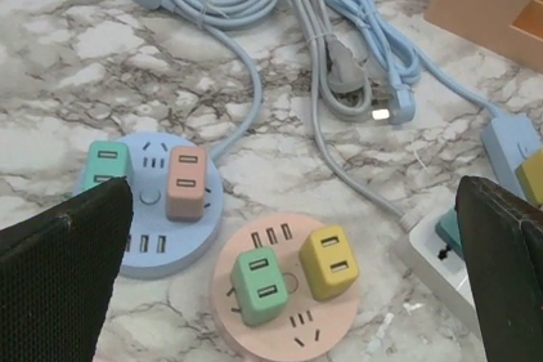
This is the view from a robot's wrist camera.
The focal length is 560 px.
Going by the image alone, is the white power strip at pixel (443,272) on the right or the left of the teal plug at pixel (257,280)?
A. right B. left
A
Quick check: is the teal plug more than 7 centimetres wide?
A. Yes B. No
B
